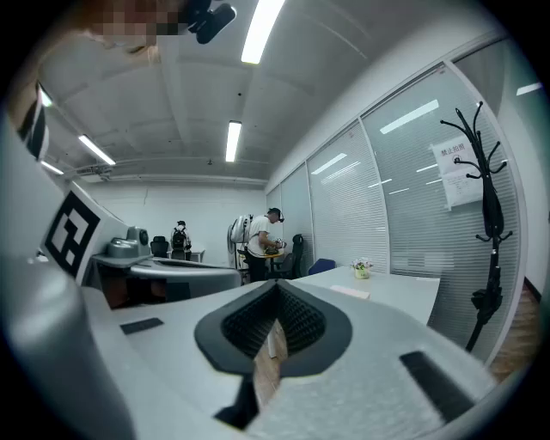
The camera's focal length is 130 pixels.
Which one is less deep in the scene, point x=259, y=121 or point x=245, y=100? Tell me briefly.

Point x=245, y=100.

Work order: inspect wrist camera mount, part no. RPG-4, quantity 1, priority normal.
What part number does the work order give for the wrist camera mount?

RPG-4

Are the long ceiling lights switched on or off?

Switched on

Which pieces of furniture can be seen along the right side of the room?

A coat rack, a white table and chairs

Work out how far the pot @ x=362, y=272 is from the camera's viewpoint. Tell me briefly.

Maybe 91 centimeters.

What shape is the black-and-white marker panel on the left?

It is a four-sided panel, roughly a square seen at an angle.

distance camera point x=328, y=259
Tell me briefly.

About 161 centimeters from the camera.

